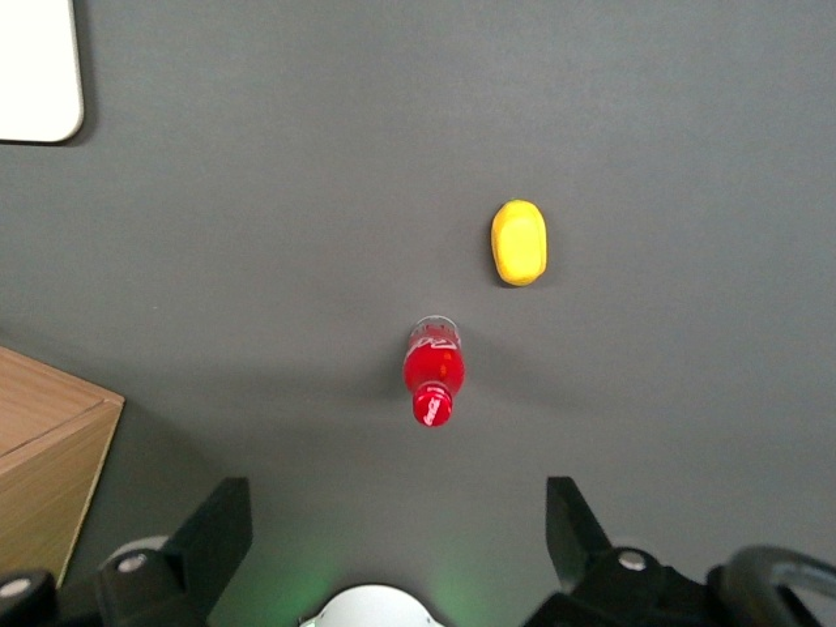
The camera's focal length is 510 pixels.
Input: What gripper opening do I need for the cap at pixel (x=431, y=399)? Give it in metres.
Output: 0.028 metres.
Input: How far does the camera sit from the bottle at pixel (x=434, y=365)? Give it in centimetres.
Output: 39.9 centimetres.
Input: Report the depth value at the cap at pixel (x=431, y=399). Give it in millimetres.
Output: 354 millimetres.
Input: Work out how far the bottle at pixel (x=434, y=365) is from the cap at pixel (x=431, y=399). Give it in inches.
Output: 1.9 inches.
